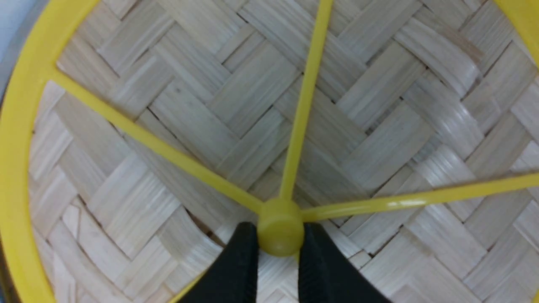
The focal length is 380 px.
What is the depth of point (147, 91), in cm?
12.7
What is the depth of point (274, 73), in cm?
12.3
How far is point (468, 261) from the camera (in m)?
0.12
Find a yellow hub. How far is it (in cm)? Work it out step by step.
Location: (279, 230)
Edge pixels: (280, 199), (280, 256)
Apparent span = 256 - 199 = 57 px
Actual span ≈ 1.7 cm
Depth = focal length * actual span / apparent span = 380 * 1.7 / 57 = 11.3 cm
